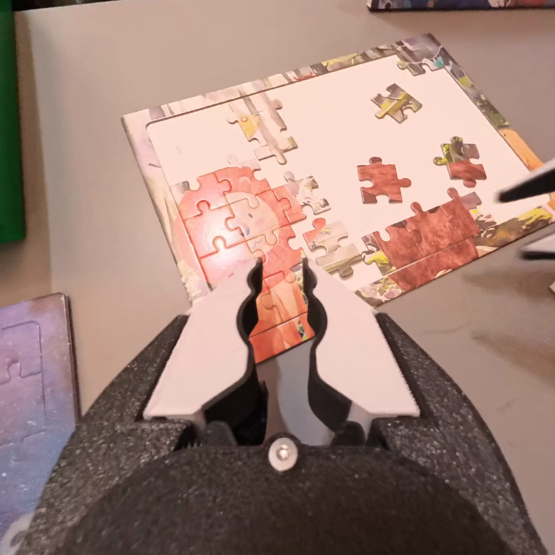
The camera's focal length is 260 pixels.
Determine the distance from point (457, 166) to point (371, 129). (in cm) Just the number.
7.7

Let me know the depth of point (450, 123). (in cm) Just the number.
22.4

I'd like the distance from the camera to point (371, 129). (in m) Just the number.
0.219

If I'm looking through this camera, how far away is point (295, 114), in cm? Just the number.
22.2

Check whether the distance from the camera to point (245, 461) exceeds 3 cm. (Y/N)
Y

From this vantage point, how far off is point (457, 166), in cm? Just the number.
20.9

